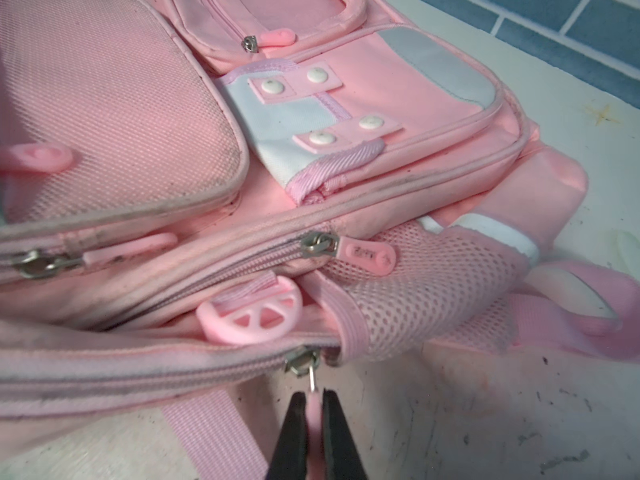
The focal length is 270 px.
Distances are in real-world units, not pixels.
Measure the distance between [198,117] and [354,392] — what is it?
0.513 feet

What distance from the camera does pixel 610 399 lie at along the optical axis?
153 mm

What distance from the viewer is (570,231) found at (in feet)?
0.665

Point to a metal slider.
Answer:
(301, 361)

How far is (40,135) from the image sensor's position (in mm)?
105

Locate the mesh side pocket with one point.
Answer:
(419,291)

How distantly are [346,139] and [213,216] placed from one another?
2.81 inches

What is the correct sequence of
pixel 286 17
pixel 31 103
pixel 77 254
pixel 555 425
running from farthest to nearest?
1. pixel 286 17
2. pixel 555 425
3. pixel 31 103
4. pixel 77 254

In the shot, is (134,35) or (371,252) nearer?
(371,252)

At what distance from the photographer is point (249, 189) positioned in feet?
0.396

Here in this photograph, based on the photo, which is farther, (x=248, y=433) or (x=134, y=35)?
(x=134, y=35)

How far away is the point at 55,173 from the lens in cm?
9.7

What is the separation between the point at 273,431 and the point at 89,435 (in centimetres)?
9.5

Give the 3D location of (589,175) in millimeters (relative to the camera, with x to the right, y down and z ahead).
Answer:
(219, -49, 229)

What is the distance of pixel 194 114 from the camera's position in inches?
5.24

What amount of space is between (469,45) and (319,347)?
0.353 meters

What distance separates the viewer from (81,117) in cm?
11.5

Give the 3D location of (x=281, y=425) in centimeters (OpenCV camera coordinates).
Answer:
(-2.0, 9.1, 13.7)

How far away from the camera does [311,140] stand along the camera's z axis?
13.1cm
